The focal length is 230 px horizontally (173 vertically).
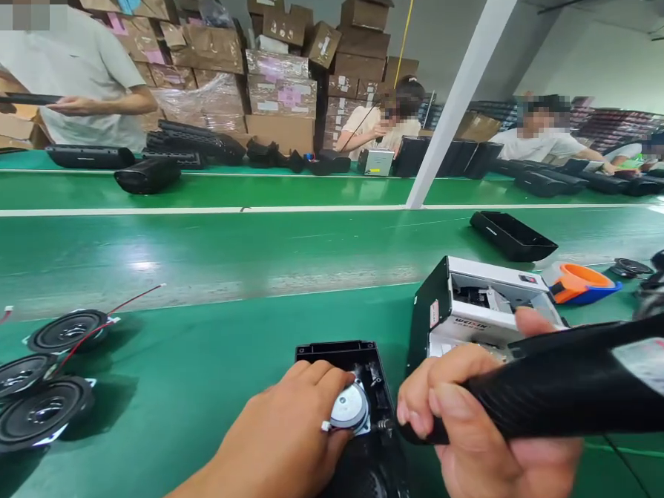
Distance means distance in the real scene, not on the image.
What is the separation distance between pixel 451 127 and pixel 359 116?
0.802 metres

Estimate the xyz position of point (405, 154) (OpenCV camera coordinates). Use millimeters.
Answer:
(339, -579, 1055)

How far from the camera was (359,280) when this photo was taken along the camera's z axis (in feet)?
1.533

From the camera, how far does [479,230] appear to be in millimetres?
664

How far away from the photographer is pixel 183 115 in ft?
8.291

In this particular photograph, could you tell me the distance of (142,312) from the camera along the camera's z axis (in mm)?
378

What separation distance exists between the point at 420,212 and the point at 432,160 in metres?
0.216

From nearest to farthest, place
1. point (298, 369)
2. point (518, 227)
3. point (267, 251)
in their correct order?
point (298, 369) < point (267, 251) < point (518, 227)

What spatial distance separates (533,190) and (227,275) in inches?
54.95

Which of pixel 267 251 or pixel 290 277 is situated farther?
pixel 267 251

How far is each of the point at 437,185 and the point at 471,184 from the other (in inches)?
8.17

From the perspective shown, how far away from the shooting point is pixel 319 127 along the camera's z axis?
9.887 feet

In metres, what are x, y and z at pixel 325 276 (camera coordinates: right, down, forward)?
(-0.012, 0.073, 0.472)

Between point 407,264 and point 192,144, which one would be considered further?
point 192,144

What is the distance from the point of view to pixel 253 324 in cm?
34.9

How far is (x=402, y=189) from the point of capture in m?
1.211

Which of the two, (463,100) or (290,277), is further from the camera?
(463,100)

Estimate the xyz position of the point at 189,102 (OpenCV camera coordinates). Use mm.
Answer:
(-1468, -2010, 2410)

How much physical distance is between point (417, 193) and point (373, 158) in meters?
0.419

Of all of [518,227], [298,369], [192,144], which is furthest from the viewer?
[192,144]

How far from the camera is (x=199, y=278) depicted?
44.7 cm

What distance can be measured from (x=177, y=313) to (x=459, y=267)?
428 mm

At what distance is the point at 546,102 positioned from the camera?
129.9 centimetres
